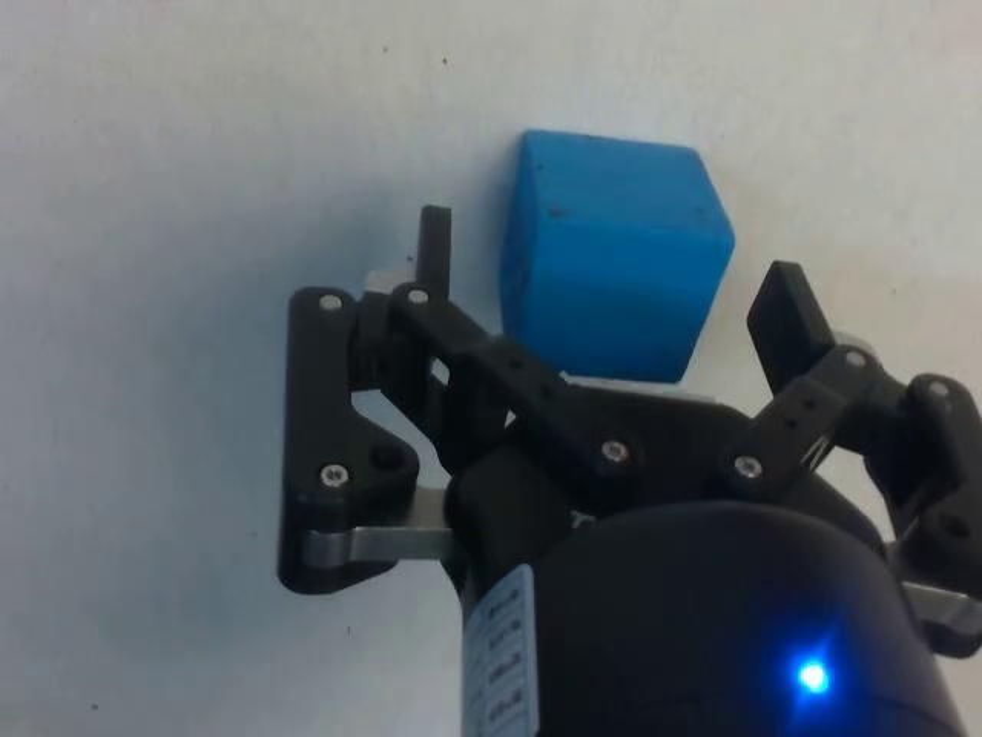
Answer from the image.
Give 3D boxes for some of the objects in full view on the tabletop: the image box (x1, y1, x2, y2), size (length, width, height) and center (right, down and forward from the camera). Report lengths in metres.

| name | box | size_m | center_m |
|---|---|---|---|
| blue block | [500, 131, 733, 382] | [0.051, 0.049, 0.052] | [0.031, -0.034, 0.262] |

